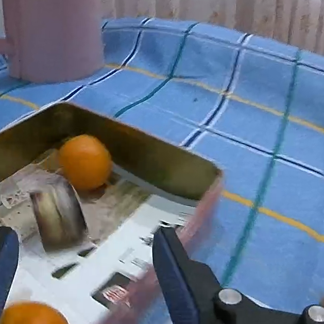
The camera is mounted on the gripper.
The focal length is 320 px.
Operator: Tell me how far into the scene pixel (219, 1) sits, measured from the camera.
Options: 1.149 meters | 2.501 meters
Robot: 1.149 meters
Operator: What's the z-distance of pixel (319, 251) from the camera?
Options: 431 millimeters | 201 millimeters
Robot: 201 millimeters
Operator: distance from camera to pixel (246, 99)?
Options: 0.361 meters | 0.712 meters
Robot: 0.361 meters
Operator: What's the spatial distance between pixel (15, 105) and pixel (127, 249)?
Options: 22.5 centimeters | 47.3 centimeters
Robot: 22.5 centimeters
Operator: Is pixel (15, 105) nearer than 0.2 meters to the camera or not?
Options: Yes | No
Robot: No
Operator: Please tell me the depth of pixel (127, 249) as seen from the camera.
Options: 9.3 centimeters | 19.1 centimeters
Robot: 19.1 centimeters
